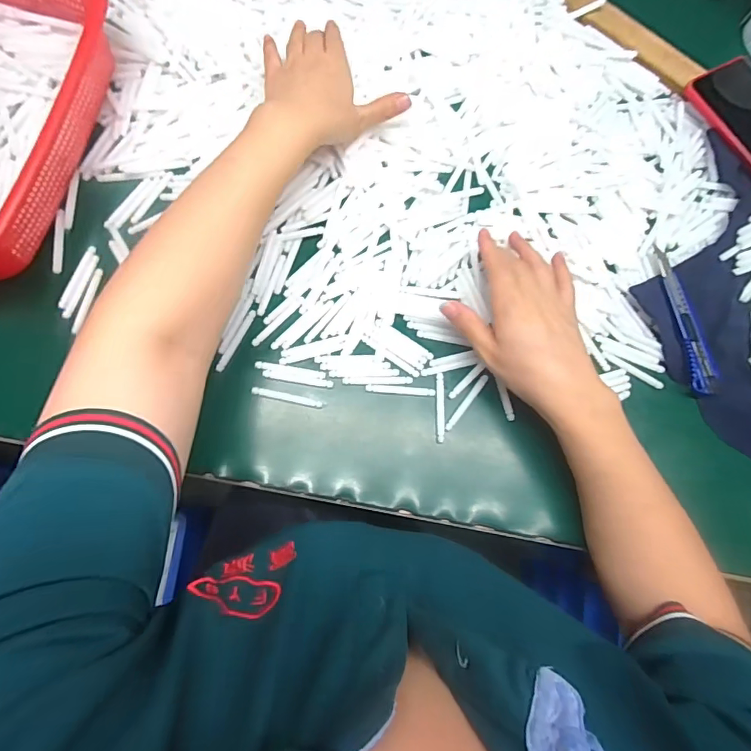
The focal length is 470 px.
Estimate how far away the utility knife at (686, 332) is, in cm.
42.4
